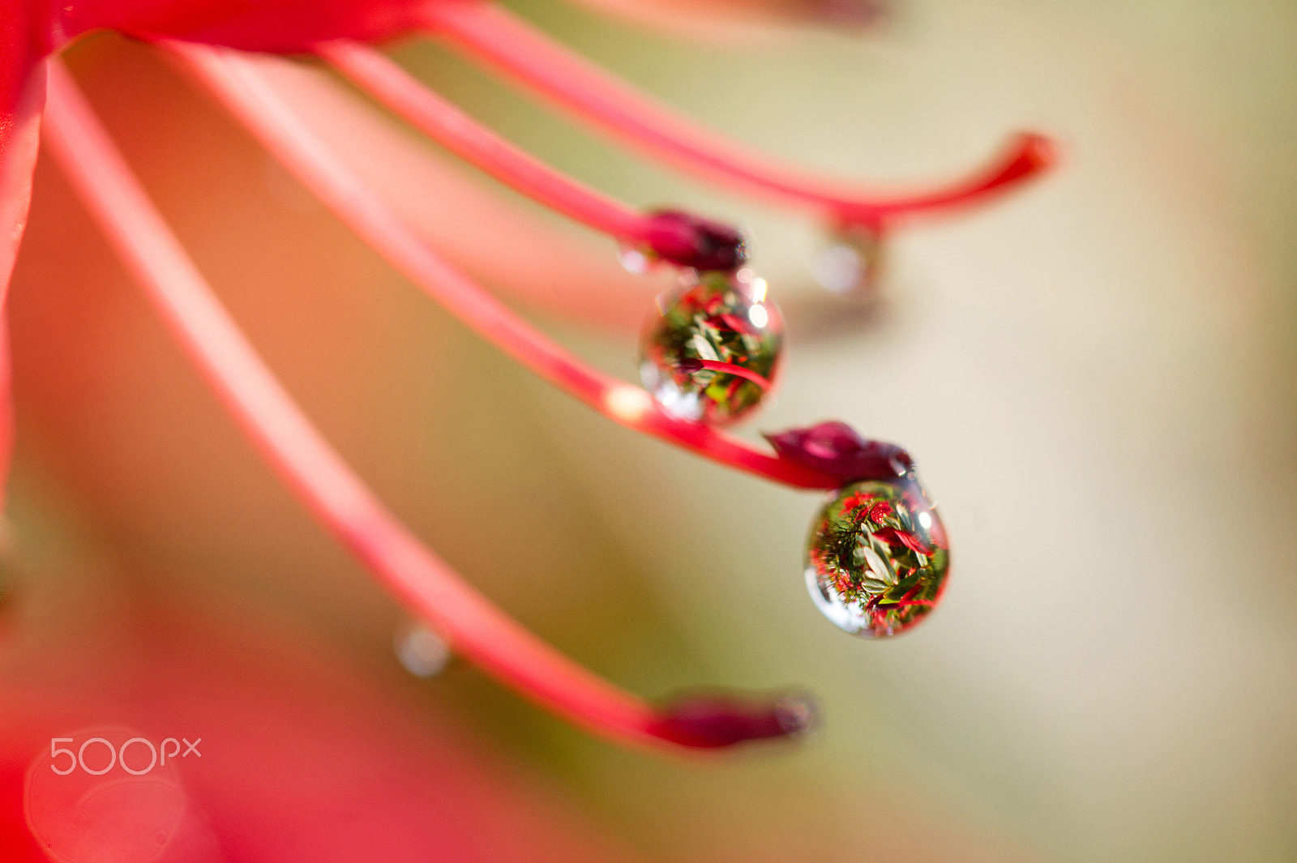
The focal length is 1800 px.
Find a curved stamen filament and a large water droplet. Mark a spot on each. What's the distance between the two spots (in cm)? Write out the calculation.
Curved stamen filament: pixel (327, 469), depth ≈ 3.5 cm
Large water droplet: pixel (712, 348), depth ≈ 2.9 cm
Offset across the image ≈ 0.8 cm
Depth offset = 3.5 − 2.9 = 0.6 cm
Total distance = √(offset across the image² + depth offset²) = √(0.8² + 0.6²) = 1.0 cm
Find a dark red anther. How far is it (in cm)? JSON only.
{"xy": [736, 719], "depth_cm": 3.1}
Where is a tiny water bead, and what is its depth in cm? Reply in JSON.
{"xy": [877, 557], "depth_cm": 2.7}
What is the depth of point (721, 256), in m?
0.03
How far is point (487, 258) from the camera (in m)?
0.04
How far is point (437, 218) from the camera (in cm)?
4.4
